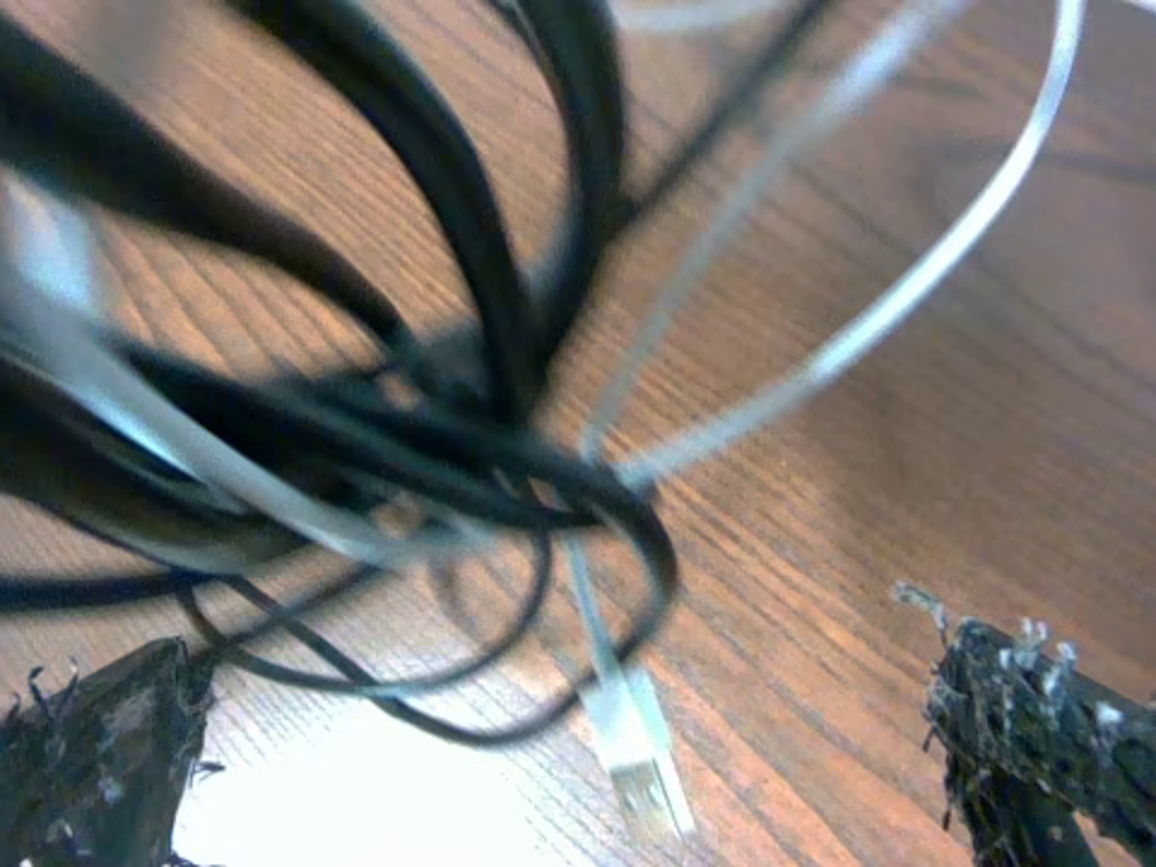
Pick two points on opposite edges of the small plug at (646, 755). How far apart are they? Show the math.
True span ≈ 2.2 cm
Opposite edges: (605, 767), (670, 749)
Apparent span = sqrt((670 - 605)^2 + (767 - 749)^2) = 67 px
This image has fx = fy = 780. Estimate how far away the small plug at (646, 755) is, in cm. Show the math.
Distance from the camera = focal length * true span / apparent span = 780 * 2.2 / 67 = 25.6 cm
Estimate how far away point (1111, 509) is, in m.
0.251
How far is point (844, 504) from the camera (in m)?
0.269
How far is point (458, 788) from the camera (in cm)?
26.6
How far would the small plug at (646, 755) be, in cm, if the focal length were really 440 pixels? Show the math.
Distance from the camera = focal length * true span / apparent span = 440 * 2.2 / 67 = 14.4 cm
